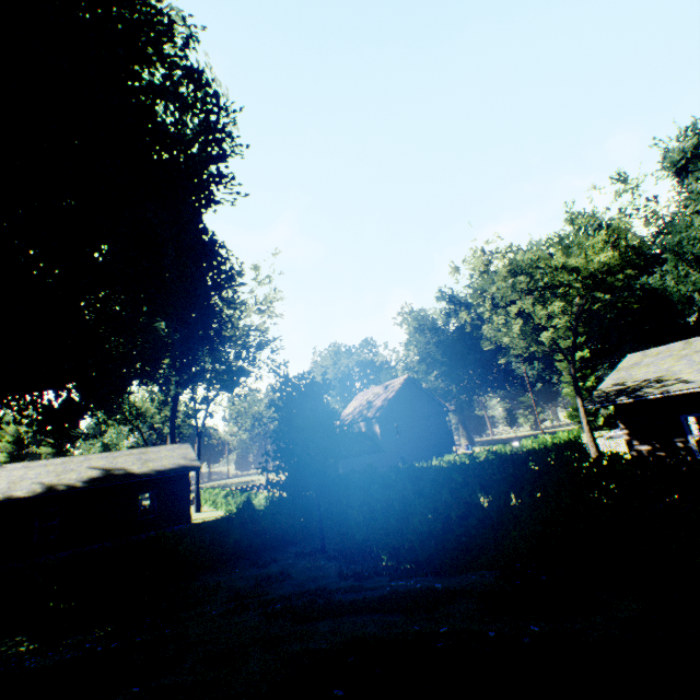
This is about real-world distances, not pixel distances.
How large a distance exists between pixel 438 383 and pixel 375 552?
62.9m

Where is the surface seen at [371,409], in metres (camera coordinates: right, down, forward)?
(2.45, 6.86, 40.25)

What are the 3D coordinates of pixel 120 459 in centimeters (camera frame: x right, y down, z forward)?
(-1639, 786, 2503)

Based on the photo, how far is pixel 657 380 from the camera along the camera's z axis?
13.9 meters

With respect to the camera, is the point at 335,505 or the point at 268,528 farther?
the point at 268,528

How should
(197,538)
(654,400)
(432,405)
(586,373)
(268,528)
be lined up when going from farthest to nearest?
(586,373)
(432,405)
(268,528)
(197,538)
(654,400)

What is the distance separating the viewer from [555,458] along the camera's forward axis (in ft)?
31.0

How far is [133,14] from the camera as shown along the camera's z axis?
941cm

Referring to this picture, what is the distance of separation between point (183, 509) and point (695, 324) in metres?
68.6

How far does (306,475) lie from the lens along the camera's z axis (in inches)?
609

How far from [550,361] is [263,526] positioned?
64.1 metres

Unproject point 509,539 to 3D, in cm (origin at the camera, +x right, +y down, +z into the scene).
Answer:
(381, 454, 838)

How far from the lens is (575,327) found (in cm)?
3272

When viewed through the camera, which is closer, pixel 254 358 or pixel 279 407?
pixel 279 407

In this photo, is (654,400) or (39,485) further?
(39,485)

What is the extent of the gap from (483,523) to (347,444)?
27399mm

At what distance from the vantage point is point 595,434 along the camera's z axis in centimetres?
5675

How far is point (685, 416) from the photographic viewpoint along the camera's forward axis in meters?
13.1

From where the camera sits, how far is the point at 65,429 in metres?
22.5

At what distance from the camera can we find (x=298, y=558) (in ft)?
50.4

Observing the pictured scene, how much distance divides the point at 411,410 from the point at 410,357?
34.6 metres

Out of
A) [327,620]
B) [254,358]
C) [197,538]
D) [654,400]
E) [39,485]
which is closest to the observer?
[327,620]

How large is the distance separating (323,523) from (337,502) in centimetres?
131
